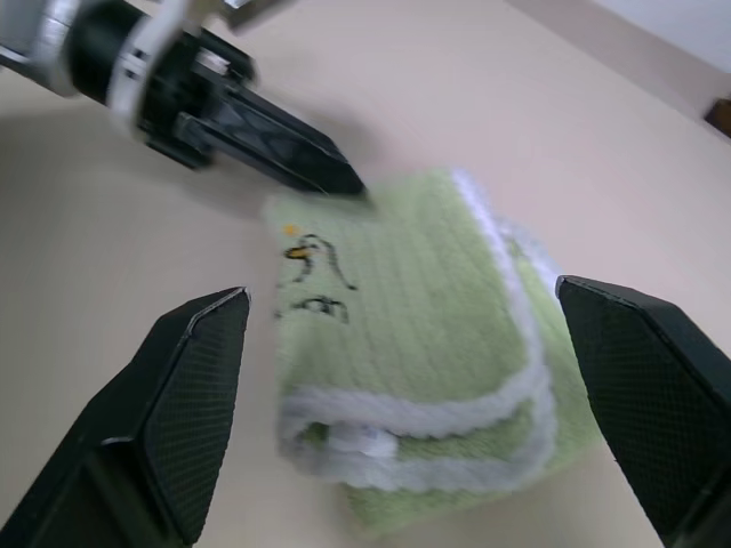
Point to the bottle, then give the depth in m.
no bottle in this image

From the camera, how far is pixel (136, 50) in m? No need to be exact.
0.19

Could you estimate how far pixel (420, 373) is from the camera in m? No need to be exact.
0.16

